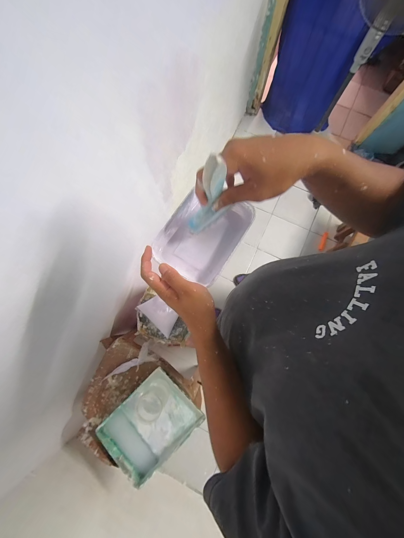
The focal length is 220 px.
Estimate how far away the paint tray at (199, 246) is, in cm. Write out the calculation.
Edges: (242, 202), (190, 281)
True size ≈ 16.4 cm
Size in pixels = √((242 − 190)² + (281 − 202)²) = 95 px
Distance = focal length × true size ÷ size in pixels = 220 × 16.4 ÷ 95 = 38.0 cm
